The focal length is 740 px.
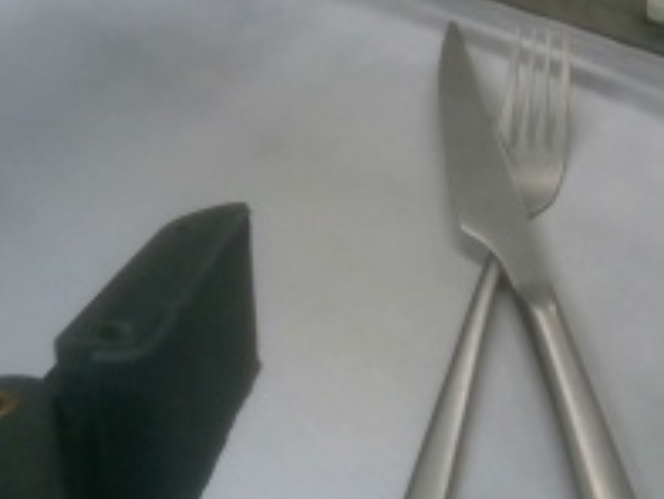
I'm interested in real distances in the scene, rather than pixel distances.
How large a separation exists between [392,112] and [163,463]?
0.210 metres

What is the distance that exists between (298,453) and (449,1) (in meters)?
0.190

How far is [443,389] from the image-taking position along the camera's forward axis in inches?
7.81

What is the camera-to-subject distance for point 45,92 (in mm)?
353

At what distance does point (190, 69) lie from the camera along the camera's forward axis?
32.7 cm

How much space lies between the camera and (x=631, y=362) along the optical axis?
0.612ft

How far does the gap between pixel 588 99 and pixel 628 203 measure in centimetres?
4.7

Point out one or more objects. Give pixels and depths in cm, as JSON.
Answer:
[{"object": "steel knife", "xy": [507, 203], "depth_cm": 22.1}, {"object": "fork", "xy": [527, 109], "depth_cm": 24.7}]

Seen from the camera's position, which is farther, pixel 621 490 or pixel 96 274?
pixel 96 274

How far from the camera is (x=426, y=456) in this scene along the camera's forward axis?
18.9cm

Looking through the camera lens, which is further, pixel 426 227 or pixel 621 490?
pixel 426 227

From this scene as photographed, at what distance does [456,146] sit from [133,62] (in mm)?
176

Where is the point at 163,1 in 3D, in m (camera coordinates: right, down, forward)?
(-0.082, -0.123, 0.366)

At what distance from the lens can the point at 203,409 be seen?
3.36 inches

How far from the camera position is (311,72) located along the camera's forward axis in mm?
298

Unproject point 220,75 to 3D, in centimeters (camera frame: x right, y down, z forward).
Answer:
(-4.7, -7.5, 31.7)

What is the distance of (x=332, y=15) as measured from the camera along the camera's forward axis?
316 millimetres

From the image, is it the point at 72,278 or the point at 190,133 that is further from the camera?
the point at 190,133
